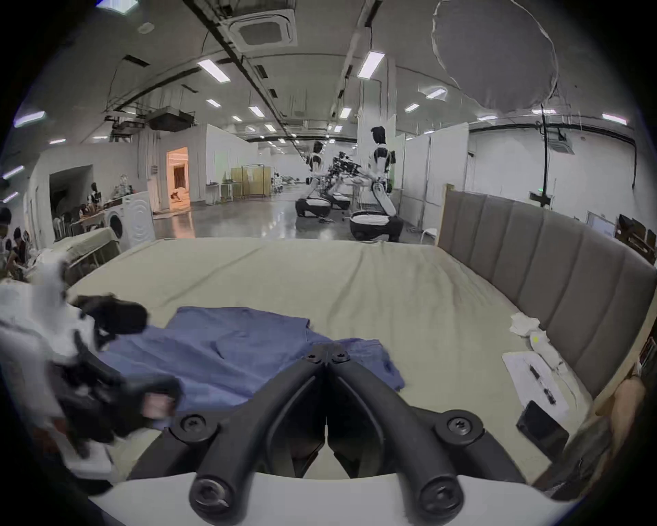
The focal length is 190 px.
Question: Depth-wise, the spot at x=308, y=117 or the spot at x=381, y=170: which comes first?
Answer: the spot at x=381, y=170

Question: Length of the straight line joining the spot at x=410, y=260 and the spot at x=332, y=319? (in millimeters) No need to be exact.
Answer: approximately 525 mm

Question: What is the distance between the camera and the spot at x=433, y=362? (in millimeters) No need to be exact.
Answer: approximately 324 mm

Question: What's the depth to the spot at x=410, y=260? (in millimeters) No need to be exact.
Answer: approximately 814 mm

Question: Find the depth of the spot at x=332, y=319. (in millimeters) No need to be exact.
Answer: approximately 453 mm

